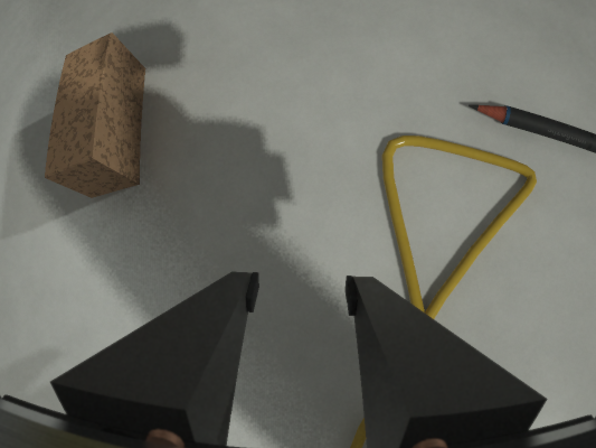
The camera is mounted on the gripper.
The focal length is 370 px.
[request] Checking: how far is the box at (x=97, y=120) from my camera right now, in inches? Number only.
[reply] 6.7
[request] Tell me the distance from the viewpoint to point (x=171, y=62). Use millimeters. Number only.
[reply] 225
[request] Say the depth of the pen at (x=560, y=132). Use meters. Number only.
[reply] 0.159
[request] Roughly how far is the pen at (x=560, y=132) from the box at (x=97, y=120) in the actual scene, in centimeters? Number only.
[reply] 25.0
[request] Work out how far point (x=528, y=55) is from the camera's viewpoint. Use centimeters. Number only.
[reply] 18.1
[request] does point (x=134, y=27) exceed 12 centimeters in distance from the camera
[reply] Yep.
